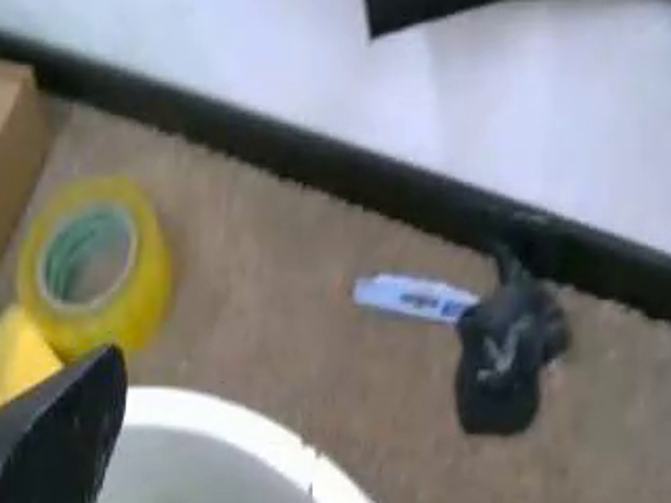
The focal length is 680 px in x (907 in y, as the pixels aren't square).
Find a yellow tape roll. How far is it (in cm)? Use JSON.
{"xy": [91, 271], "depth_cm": 59.3}
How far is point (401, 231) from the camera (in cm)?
57.1
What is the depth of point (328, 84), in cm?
51.3
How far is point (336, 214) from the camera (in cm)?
58.8
